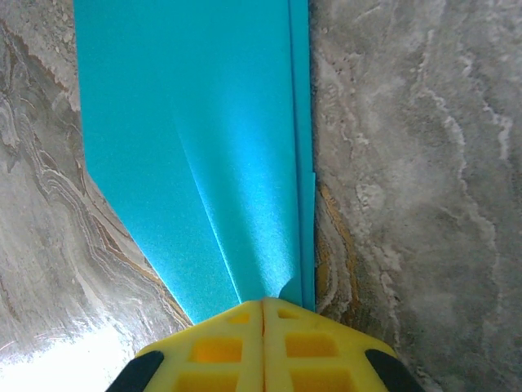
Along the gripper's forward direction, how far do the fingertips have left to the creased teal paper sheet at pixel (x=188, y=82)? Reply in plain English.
To be level with the creased teal paper sheet at pixel (x=188, y=82), the gripper must still advance 0.031 metres.
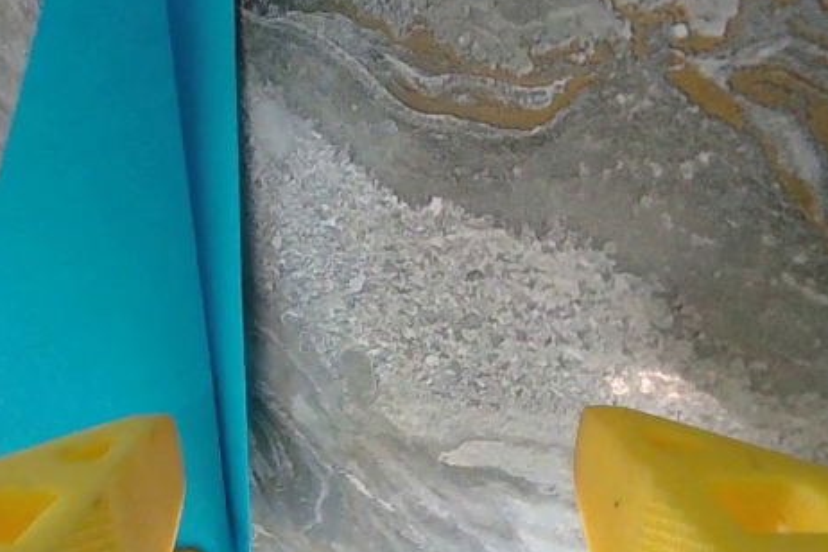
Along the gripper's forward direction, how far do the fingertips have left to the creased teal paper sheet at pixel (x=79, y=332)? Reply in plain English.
To be level with the creased teal paper sheet at pixel (x=79, y=332), the gripper must still advance 0.050 metres.
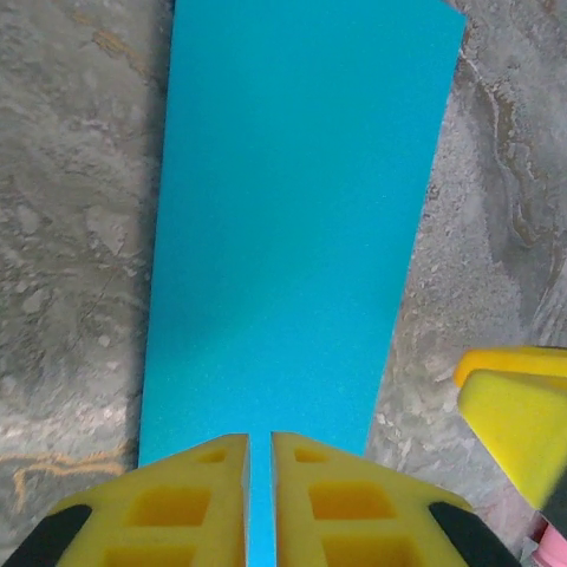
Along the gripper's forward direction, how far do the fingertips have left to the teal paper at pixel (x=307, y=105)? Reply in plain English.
To be level with the teal paper at pixel (x=307, y=105), the gripper must still advance 0.056 metres.
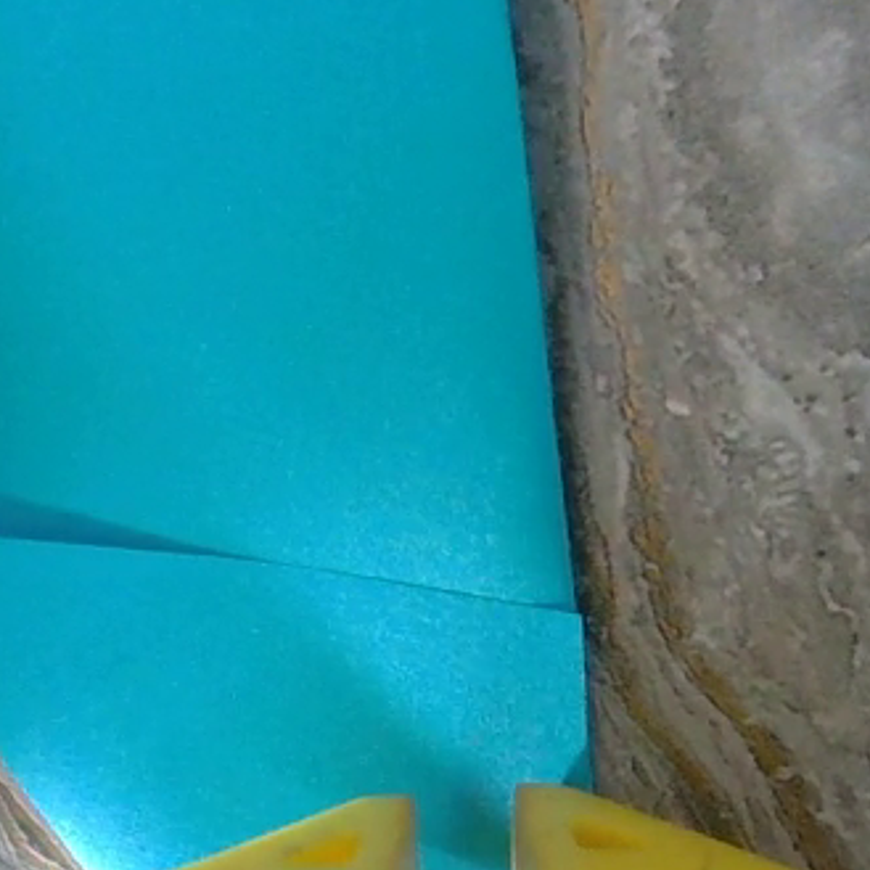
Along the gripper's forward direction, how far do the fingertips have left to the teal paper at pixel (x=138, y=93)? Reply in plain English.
To be level with the teal paper at pixel (x=138, y=93), the gripper must still advance 0.035 metres.
